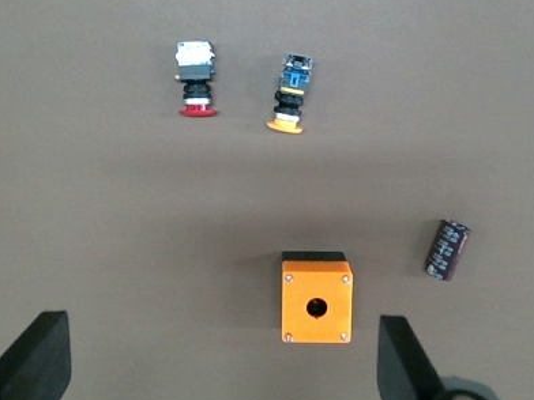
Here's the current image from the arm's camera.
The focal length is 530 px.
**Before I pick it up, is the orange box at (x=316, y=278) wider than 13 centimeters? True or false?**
false

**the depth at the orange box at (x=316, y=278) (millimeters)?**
543 millimeters

